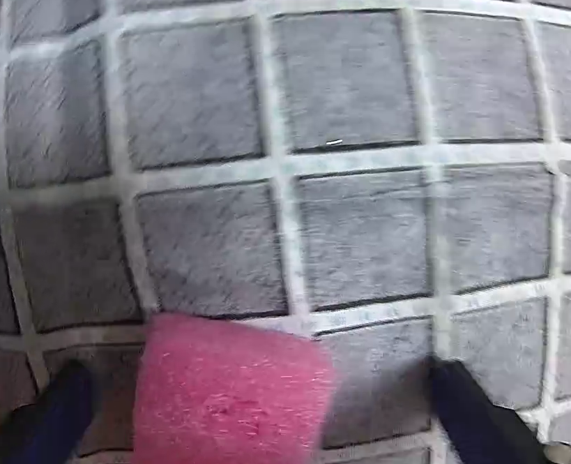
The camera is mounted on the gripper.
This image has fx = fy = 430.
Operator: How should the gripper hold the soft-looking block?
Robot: Gently, by its opposite sides.
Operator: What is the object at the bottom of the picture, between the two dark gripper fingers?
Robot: It is a pink block that looks like a sponge or piece of foam.
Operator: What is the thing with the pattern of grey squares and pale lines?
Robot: It looks like a cloth or mat with a checked pattern.
Operator: What's the range from the camera to the pink sponge at pixel (224, 428) in millimeters? Leave out the unit.
Robot: 92
